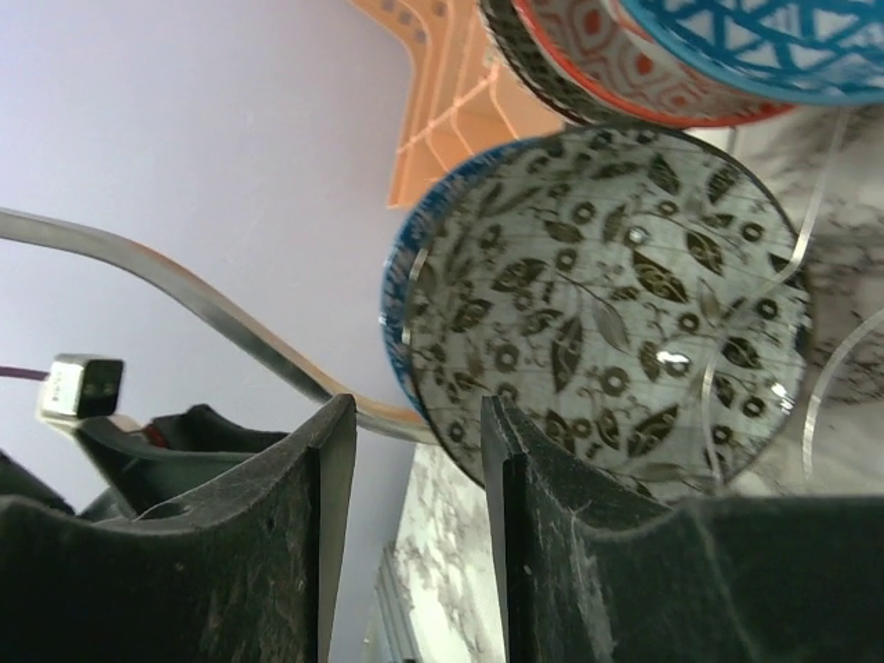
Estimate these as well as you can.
- Which direction in the image should the dish rack at (467, 107) move to be in line with the gripper? Say right or left.
- Left.
- To get to the bowl at (793, 51), must the dish rack at (467, 107) move right or left in the picture?
- Right.
- To reach where the dish rack at (467, 107) sits, must the bowl at (793, 51) move closer to the camera or farther from the camera?
- Farther.
